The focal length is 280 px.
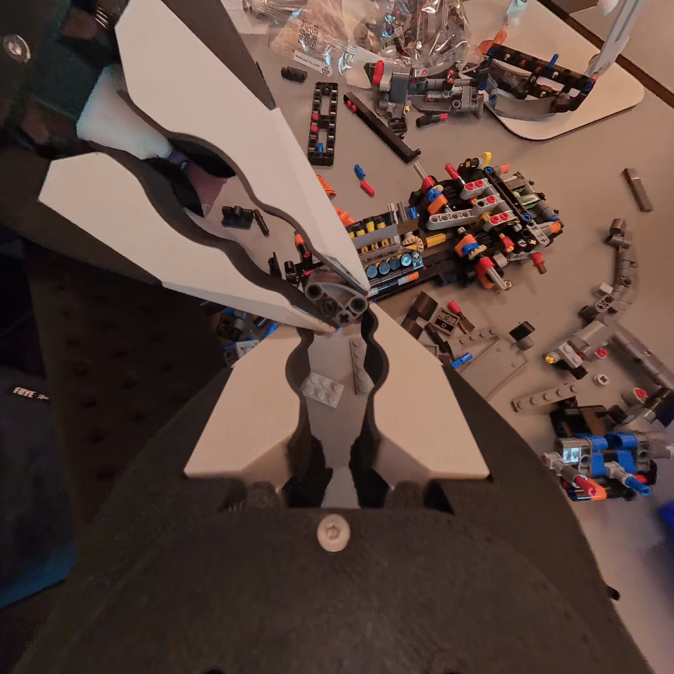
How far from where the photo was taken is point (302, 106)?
0.930 feet

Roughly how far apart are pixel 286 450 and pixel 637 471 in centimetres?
21.4

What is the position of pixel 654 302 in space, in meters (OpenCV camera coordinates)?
(0.243, -0.026, 0.217)

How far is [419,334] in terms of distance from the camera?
203mm

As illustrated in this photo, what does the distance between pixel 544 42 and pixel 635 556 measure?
1.601 feet

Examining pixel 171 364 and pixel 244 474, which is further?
pixel 171 364

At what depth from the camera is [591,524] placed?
0.167m

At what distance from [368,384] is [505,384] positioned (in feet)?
0.308

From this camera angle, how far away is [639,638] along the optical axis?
5.90 inches

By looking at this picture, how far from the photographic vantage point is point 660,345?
0.673 feet

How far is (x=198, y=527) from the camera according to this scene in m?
0.050

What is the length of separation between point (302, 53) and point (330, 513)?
37.1 cm

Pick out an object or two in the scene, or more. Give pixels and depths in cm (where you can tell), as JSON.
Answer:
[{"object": "multicoloured lego assembly", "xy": [470, 226], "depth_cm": 21.6}, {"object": "light grey studded plate", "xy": [323, 390], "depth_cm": 18.8}, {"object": "grey table", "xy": [569, 153], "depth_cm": 26.8}, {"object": "narrow grey strip", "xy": [359, 368]}]

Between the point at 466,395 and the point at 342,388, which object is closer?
the point at 466,395

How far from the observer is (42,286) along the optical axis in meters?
0.190

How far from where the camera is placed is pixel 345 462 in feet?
0.577

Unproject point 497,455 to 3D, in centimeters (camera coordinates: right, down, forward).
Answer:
(3.8, 2.8, 6.7)
